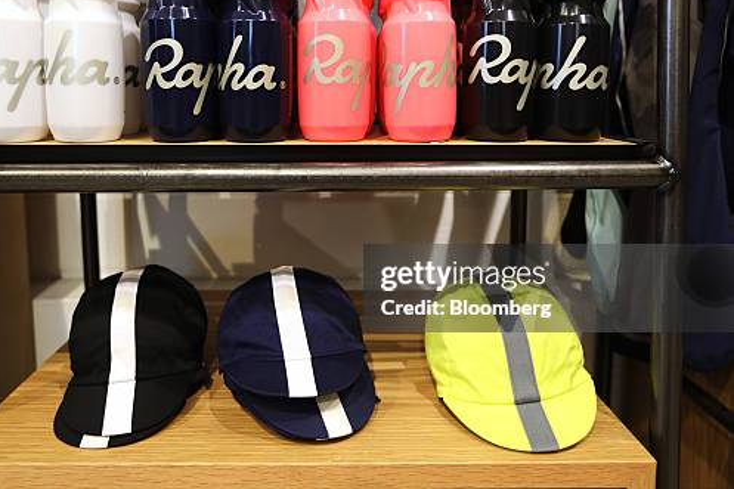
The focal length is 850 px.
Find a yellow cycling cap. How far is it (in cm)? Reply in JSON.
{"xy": [511, 367], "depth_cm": 90.5}
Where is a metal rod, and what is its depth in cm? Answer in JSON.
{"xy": [275, 176], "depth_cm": 84.0}
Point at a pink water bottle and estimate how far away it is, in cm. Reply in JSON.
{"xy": [335, 34], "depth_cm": 84.4}
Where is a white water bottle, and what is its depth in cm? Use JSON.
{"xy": [3, 30], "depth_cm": 83.4}
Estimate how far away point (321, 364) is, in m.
0.873
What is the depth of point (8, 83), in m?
0.849
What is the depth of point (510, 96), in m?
0.861
